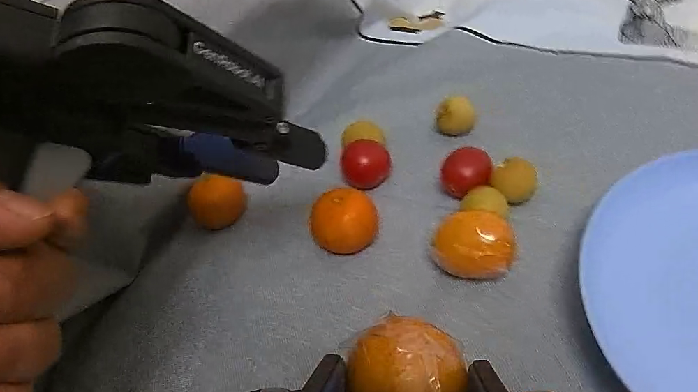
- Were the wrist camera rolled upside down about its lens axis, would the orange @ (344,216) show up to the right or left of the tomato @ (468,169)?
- right
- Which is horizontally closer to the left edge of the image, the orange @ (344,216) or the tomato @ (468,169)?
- the orange
